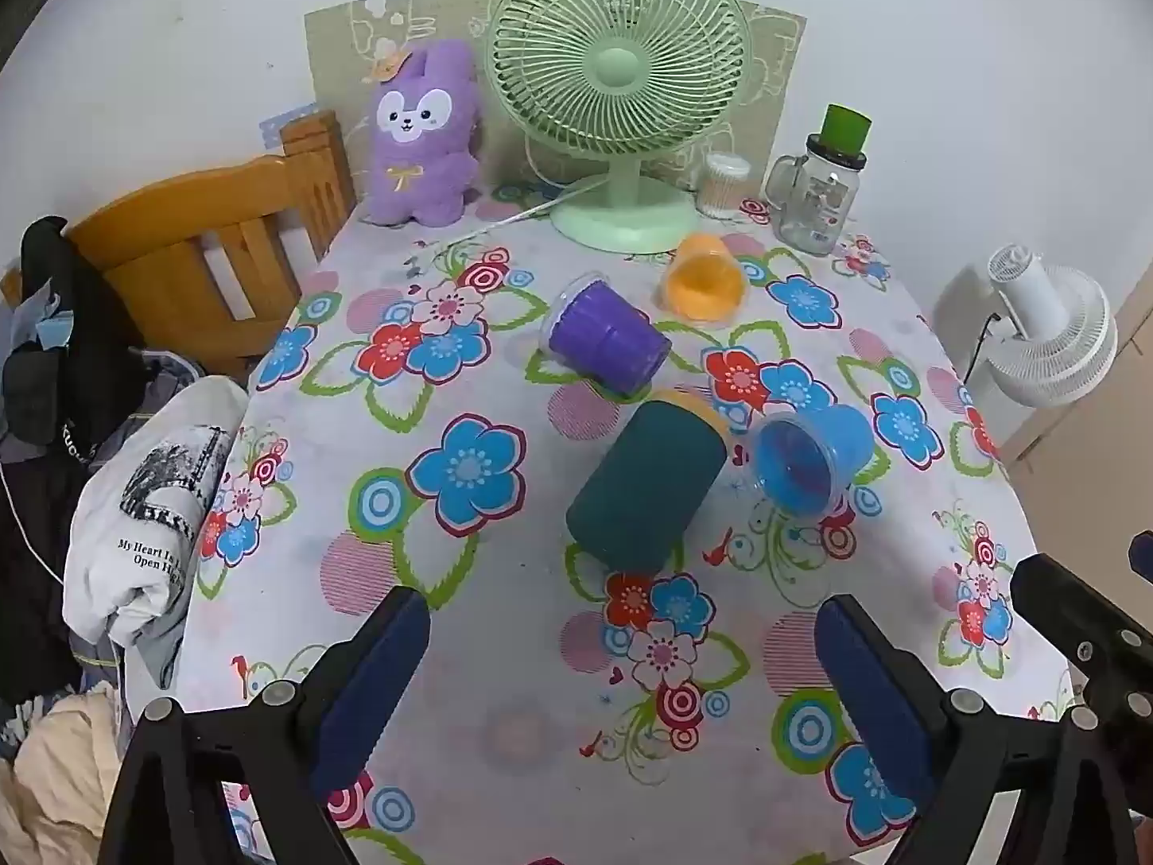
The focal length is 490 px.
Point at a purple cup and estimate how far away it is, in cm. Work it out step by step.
Location: (607, 341)
Opposite edges: (557, 299), (652, 378)
Apparent span = √((652 − 557)² + (378 − 299)²) = 124 px
Actual span ≈ 9.0 cm
Depth = focal length × actual span ÷ apparent span = 490 × 9.0 ÷ 124 = 35.6 cm
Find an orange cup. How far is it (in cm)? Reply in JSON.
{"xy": [704, 285], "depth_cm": 42.4}
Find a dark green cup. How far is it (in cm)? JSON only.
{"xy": [646, 488], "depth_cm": 27.9}
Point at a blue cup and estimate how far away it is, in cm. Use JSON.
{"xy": [809, 456], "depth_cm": 30.8}
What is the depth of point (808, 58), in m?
0.43
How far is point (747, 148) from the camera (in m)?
0.55
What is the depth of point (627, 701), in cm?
25.7
